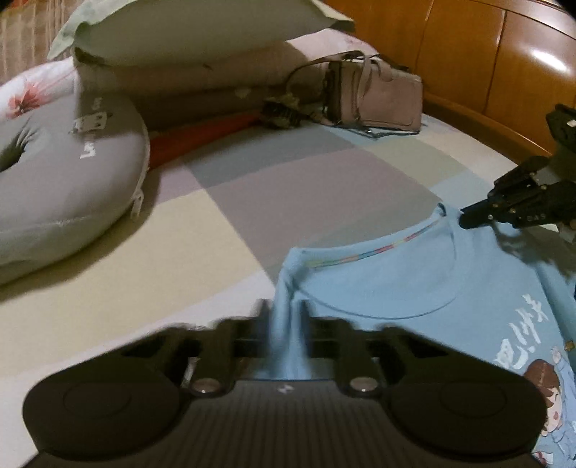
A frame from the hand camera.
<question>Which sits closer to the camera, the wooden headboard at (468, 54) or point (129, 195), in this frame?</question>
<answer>Point (129, 195)</answer>
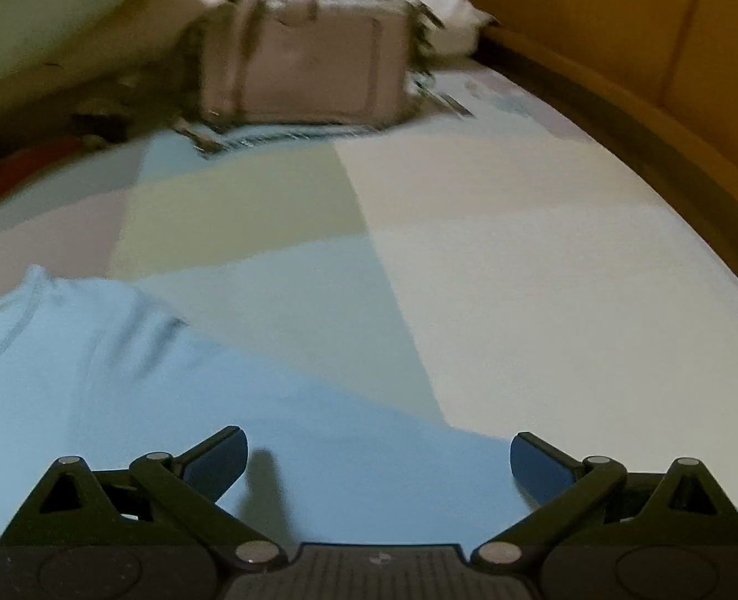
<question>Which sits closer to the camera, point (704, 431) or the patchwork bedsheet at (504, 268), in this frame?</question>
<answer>Point (704, 431)</answer>
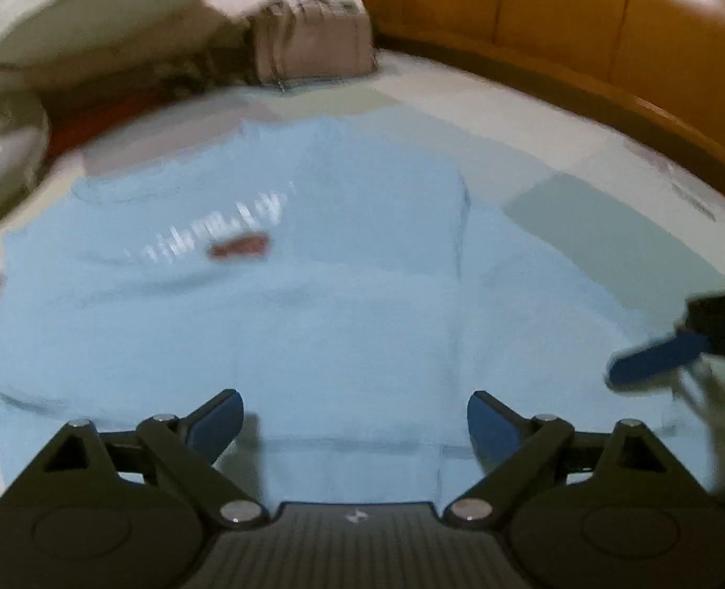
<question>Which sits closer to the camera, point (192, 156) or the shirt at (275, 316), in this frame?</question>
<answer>The shirt at (275, 316)</answer>
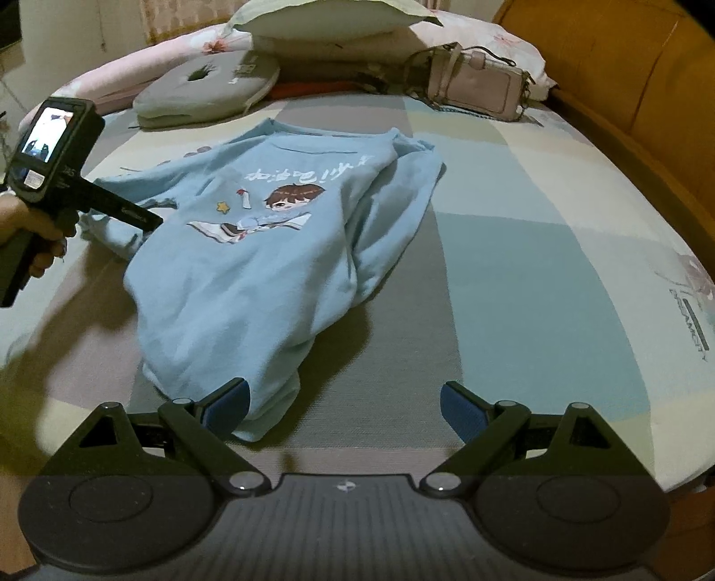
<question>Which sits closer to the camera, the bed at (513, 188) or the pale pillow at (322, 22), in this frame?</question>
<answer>The bed</answer>
